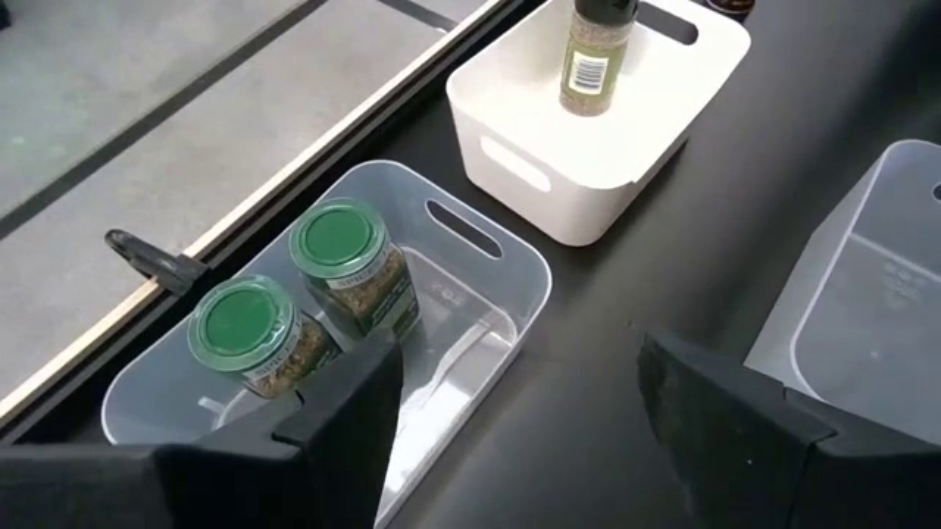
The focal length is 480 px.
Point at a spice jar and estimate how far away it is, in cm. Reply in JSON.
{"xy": [609, 28], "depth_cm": 33.4}
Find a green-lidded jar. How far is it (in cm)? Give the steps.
Location: (259, 343)
Edge pixels: (226, 372), (292, 303)
Size in the image = sqrt((292 - 226)^2 + (372 - 303)^2) = 95 px
Physical size: about 3.8 cm
Depth = focal length * physical size / size in the image = 480 * 3.8 / 95 = 19.2 cm
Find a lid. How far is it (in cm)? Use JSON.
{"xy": [243, 315], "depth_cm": 20.5}
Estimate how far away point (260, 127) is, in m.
1.554
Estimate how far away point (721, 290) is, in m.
0.337
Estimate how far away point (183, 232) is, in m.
1.365
